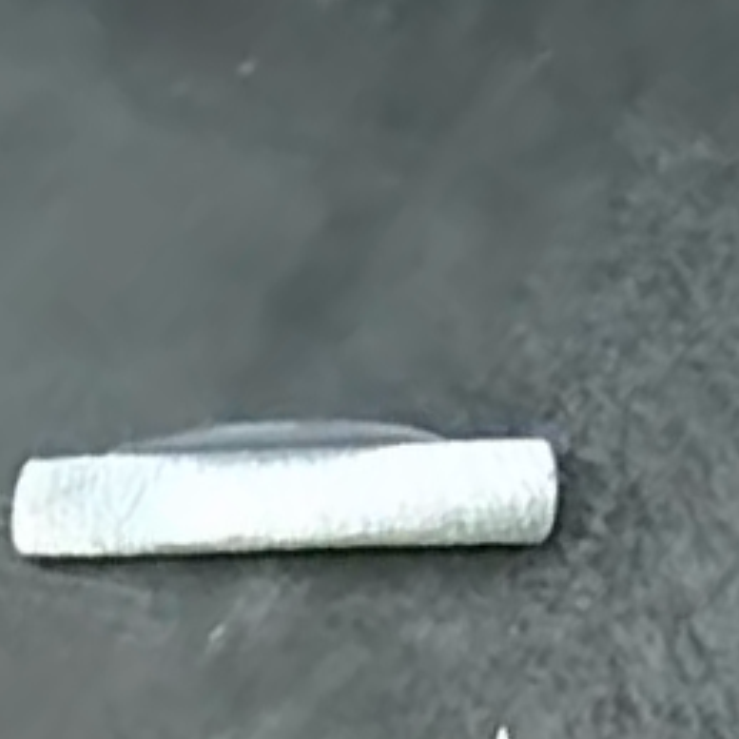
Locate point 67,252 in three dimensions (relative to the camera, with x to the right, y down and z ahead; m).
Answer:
(-0.076, -0.029, 0.399)

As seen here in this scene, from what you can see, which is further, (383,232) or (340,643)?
(383,232)

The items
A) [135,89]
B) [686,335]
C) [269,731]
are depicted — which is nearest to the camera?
[269,731]

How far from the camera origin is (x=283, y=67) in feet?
1.44

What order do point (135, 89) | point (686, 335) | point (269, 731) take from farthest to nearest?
1. point (135, 89)
2. point (686, 335)
3. point (269, 731)

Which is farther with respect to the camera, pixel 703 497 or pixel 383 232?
pixel 383 232

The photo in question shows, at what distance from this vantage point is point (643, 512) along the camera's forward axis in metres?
0.36

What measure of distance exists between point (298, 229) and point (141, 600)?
0.11 meters

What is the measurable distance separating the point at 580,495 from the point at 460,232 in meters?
0.08

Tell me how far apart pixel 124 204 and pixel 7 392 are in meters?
0.06

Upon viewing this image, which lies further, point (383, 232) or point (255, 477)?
point (383, 232)

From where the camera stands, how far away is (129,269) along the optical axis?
39.7 centimetres

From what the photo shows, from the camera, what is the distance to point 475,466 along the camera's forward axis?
13.86 inches

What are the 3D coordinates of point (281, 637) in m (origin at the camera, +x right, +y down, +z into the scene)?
(-0.019, 0.057, 0.346)

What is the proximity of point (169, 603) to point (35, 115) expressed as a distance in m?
0.15

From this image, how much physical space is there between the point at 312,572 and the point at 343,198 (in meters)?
0.10

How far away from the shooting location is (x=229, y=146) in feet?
1.38

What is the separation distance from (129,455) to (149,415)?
0.049ft

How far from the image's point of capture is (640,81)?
16.77 inches

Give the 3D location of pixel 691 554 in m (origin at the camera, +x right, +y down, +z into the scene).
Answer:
(0.071, 0.040, 0.356)

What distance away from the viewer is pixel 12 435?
14.68 inches

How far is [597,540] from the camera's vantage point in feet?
1.17

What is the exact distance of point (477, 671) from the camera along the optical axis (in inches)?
13.45
